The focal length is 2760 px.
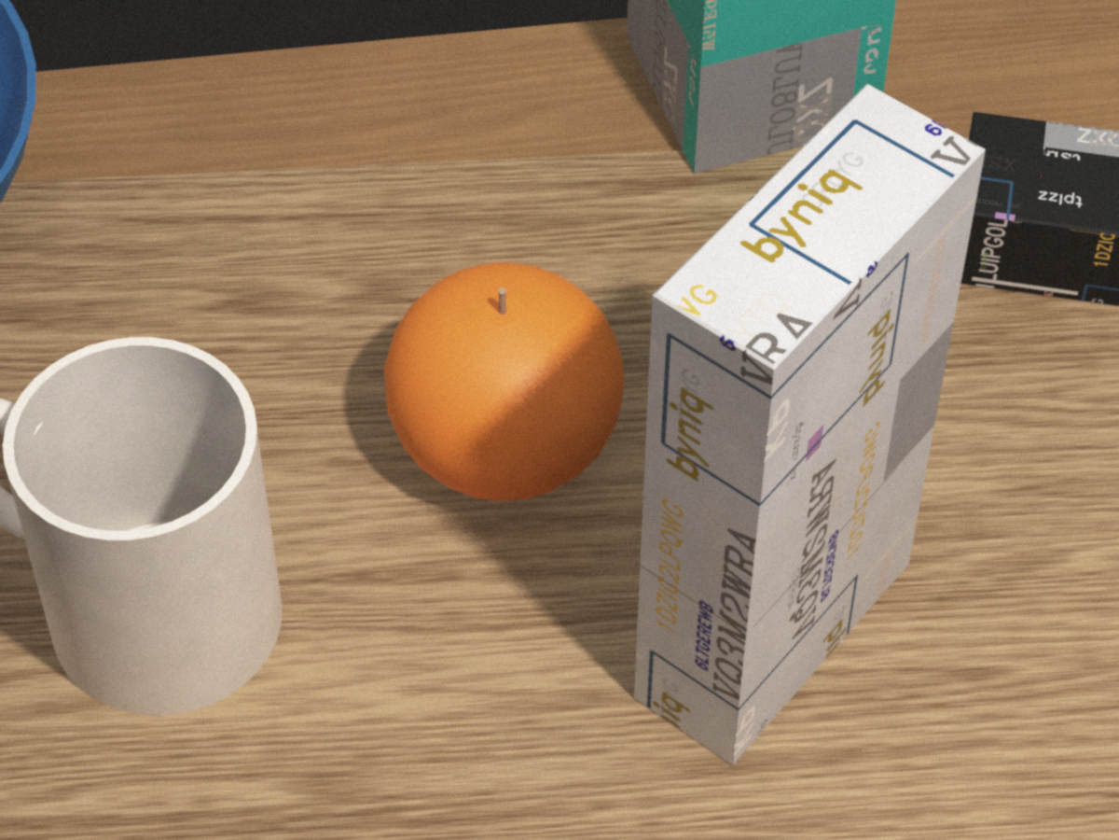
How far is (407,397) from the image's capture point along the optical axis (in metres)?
0.865

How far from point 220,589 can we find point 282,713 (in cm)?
5.9

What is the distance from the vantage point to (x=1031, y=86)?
1.019m

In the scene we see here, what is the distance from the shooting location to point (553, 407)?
33.63 inches

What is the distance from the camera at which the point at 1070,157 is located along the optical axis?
0.944 meters

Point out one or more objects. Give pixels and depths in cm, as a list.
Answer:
- box (796, 415): 72.0 cm

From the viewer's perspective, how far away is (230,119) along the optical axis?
1.008 metres

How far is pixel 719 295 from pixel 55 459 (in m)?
0.242

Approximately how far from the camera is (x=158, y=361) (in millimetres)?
826

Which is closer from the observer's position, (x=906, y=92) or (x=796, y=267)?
(x=796, y=267)

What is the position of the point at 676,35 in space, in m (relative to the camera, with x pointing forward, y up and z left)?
(0.964, 0.134, -0.041)

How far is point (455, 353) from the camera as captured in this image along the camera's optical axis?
85.5cm

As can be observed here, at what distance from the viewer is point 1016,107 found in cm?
101.2

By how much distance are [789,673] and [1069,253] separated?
0.633 ft

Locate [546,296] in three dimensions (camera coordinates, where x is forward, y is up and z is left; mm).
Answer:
(866, 39, 4)

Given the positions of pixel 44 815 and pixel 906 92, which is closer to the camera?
pixel 44 815

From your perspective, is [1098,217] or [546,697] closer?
[546,697]

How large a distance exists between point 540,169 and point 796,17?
11.1 centimetres
